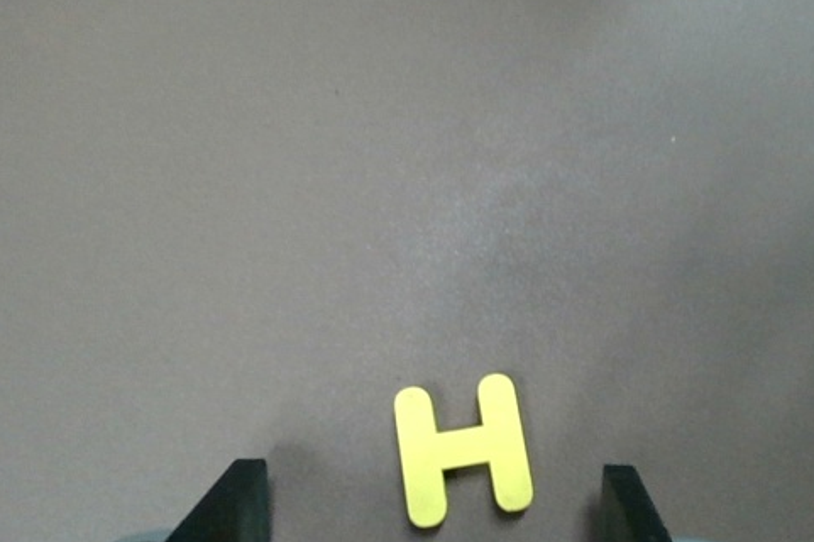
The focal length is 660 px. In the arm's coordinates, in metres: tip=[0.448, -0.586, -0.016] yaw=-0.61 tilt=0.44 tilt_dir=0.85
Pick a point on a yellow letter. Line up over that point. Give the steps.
Yellow letter: pixel (495, 442)
Spot straight below the gripper: (434, 504)
Gap right in the image ~ 0.015 m
Gap up in the image ~ 0.014 m
Image right, in the arm's axes = (cos(yaw), sin(yaw)) = (cos(-0.61), sin(-0.61)) = (0.820, -0.573)
Image up, in the arm's axes = (-sin(yaw), cos(yaw)) = (0.573, 0.820)
Move = gap right * image right + gap up * image up = 0.015 * (0.820, -0.573) + 0.014 * (0.573, 0.820) = (0.020, 0.003) m
Target = tip + move = (0.448, -0.586) + (0.020, 0.003) = (0.468, -0.583) m
Distance to move = sqrt(0.020**2 + 0.003**2) = 0.02022 m
Lined up to begin with (within 0.02 m)? 0.02022 >= 0.02, so no
